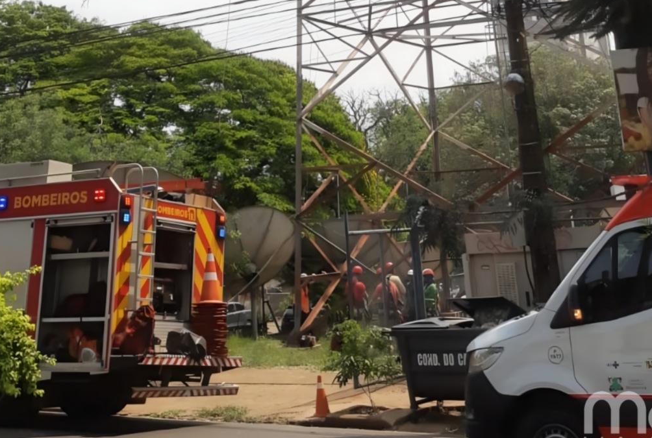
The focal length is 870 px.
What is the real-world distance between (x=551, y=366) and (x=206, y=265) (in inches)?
266

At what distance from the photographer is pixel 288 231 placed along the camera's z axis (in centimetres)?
2420

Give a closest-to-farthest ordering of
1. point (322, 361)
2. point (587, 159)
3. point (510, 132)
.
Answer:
point (322, 361) < point (510, 132) < point (587, 159)

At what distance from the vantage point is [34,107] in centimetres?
2870

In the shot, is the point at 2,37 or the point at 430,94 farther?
the point at 2,37

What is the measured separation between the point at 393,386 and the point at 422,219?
109 inches

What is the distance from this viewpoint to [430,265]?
79.6ft

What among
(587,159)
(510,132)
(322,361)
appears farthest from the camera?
(587,159)

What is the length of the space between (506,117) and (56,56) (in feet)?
62.8

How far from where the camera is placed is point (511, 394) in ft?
22.7

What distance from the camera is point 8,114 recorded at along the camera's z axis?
91.0 feet

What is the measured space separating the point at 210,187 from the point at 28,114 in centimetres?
1703

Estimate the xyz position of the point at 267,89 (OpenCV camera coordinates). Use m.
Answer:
(-2.24, -5.00, 33.16)

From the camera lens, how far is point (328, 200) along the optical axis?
3395 centimetres

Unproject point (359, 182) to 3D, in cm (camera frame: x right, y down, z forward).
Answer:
(130, -143, 3392)

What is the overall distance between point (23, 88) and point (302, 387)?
2181cm

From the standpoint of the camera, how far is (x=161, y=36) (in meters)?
35.0

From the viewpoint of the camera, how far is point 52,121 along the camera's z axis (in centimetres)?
2802

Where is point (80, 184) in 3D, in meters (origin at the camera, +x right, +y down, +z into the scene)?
(-3.20, -0.45, 11.18)

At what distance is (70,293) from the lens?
37.6ft

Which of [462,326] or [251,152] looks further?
[251,152]

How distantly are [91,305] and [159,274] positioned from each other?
4.35 feet

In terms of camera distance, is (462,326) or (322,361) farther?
(322,361)
